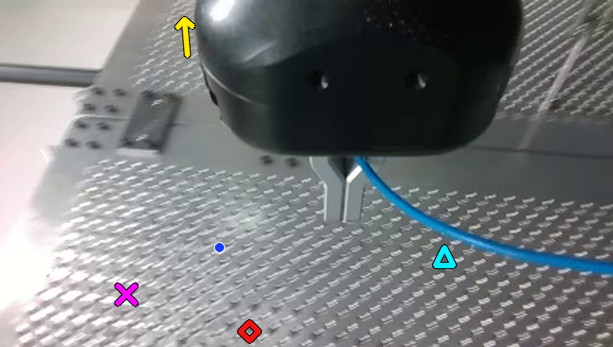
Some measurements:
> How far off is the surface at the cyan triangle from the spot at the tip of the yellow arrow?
20.3 inches
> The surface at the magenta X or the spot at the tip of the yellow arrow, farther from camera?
the spot at the tip of the yellow arrow
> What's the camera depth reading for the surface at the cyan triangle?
17.2 inches
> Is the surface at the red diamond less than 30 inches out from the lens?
yes
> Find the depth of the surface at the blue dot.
17.8 inches
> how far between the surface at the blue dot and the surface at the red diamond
3.7 inches
